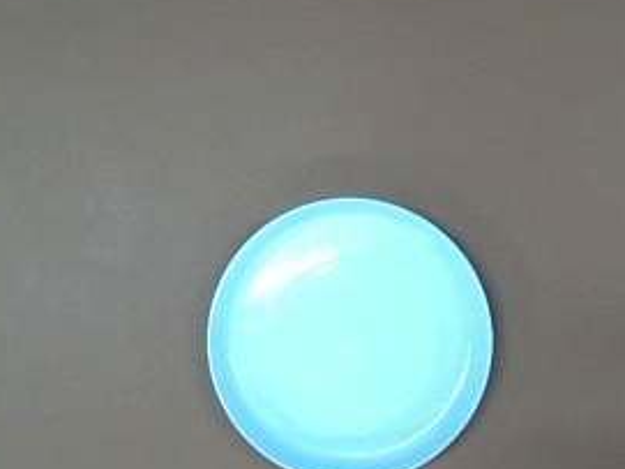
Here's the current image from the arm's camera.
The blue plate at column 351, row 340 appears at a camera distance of 59.0 centimetres.
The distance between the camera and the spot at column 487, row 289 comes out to 58.5 centimetres.
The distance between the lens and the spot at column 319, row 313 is 59.4 centimetres.
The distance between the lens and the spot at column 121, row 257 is 62.1 centimetres.
